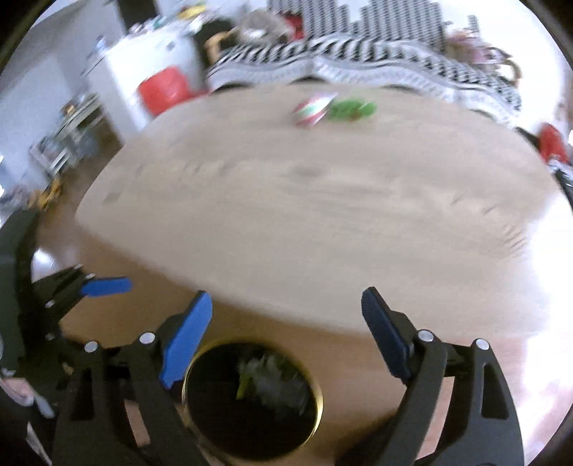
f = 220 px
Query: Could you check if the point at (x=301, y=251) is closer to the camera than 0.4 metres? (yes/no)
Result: yes
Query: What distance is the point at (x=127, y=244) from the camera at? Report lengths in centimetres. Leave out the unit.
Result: 25.1
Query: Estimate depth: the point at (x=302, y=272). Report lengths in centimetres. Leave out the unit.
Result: 19.1
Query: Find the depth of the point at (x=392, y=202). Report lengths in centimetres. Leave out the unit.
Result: 21.7
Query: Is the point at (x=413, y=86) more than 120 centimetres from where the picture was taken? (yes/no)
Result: no
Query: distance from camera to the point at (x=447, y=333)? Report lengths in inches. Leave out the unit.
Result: 5.3
